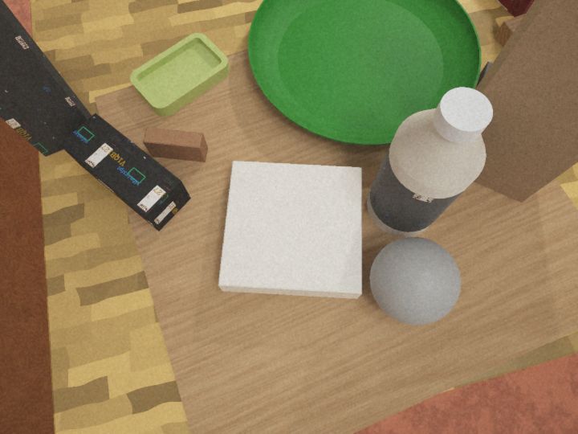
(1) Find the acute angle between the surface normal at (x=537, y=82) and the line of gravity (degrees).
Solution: about 90 deg
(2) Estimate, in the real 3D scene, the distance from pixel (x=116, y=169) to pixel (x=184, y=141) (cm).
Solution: about 6 cm
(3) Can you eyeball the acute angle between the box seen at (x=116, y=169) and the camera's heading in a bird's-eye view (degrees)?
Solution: about 51 deg
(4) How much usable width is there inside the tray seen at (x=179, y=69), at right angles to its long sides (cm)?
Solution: about 4 cm
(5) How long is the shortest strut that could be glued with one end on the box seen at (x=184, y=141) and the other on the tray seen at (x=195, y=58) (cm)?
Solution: about 3 cm
